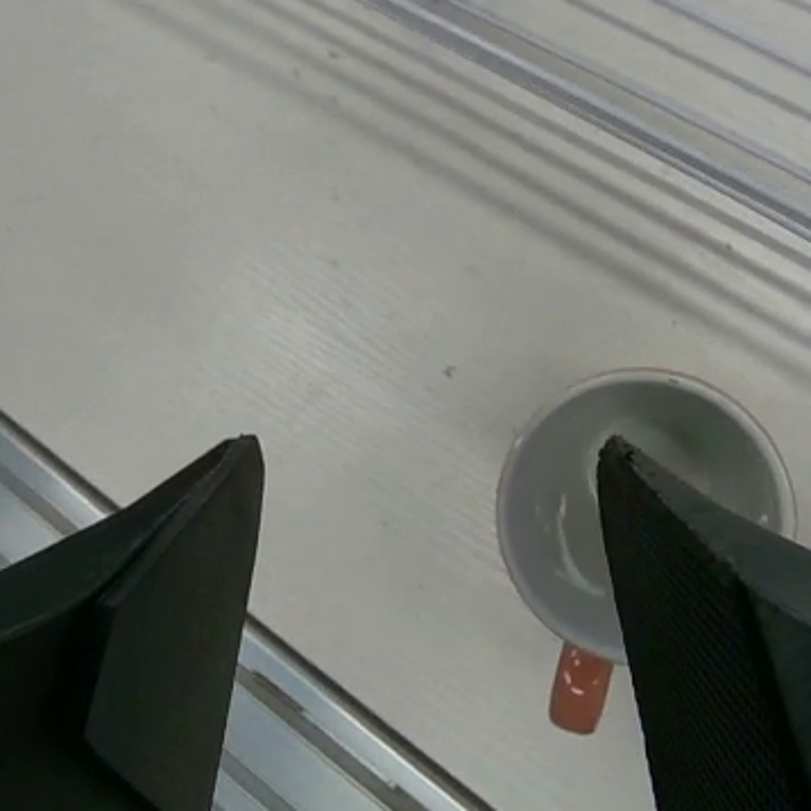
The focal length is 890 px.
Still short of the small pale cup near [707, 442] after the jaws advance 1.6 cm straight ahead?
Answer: yes
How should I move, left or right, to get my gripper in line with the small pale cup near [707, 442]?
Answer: To line up with the small pale cup near [707, 442], the gripper must shift right.
